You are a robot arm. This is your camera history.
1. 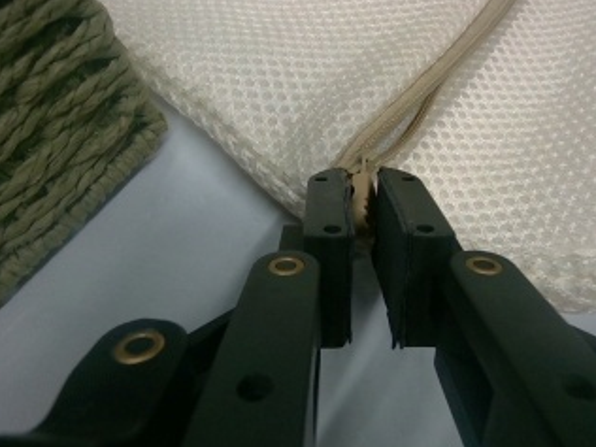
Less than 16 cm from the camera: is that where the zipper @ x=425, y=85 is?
Yes
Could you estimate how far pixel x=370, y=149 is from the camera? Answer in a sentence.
The estimated depth of pixel x=370, y=149 from the camera is 11.5 cm.
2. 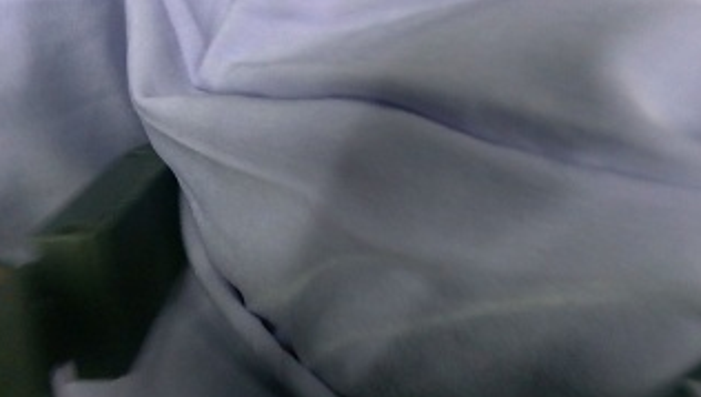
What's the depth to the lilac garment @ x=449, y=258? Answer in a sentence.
Judging by eye, the lilac garment @ x=449, y=258 is 8.8 cm from the camera.
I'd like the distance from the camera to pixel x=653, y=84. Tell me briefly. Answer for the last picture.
In camera coordinates, pixel x=653, y=84 has a depth of 9.5 cm.
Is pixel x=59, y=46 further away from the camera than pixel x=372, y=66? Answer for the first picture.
No
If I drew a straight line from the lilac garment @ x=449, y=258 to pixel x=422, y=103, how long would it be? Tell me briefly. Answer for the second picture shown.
From the lilac garment @ x=449, y=258 to pixel x=422, y=103 it is 3.0 cm.
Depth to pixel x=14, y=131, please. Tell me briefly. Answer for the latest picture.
The camera sees pixel x=14, y=131 at a depth of 11.0 cm.
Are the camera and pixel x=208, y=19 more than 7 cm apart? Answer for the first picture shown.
Yes
